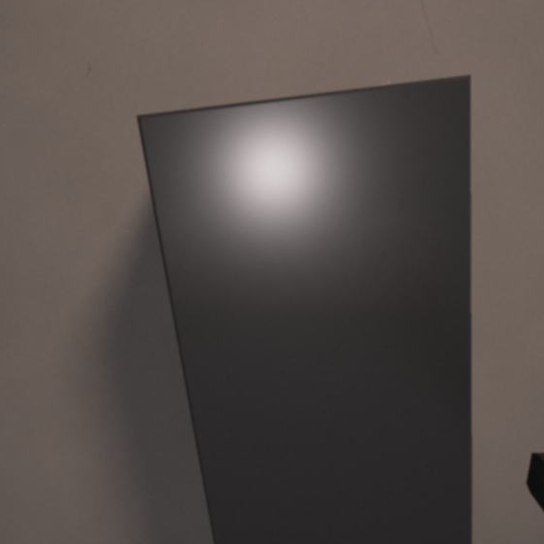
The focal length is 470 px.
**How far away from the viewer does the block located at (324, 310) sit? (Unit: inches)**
about 3.2 inches

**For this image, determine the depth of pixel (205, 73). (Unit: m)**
about 0.108 metres

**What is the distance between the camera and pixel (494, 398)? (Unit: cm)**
about 13.0 centimetres

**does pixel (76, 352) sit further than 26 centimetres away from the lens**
no

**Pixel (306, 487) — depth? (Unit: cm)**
about 9.1 centimetres

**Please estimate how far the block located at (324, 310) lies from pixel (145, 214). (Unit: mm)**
about 57 millimetres

